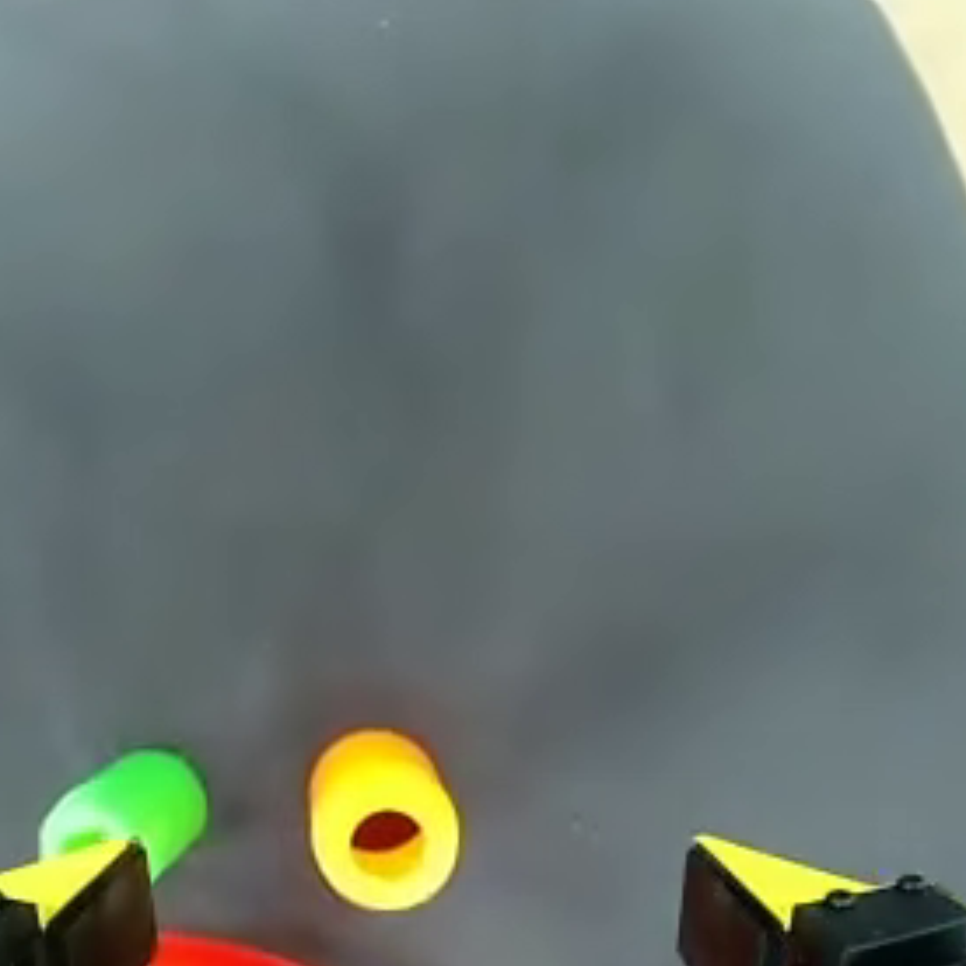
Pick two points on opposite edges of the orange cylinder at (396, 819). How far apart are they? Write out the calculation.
True span ~ 2.8 cm
Edges: (309, 819), (456, 819)
Apparent span = 456 - 309 = 147 px
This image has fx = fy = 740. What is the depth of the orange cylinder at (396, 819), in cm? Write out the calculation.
Depth = focal length * true span / apparent span = 740 * 2.8 / 147 = 14.1 cm
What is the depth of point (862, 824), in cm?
19.5
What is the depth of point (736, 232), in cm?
21.1
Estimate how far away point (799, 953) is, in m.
0.069
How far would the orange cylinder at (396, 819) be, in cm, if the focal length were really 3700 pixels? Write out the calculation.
Depth = focal length * true span / apparent span = 3700 * 2.8 / 147 = 70.5 cm
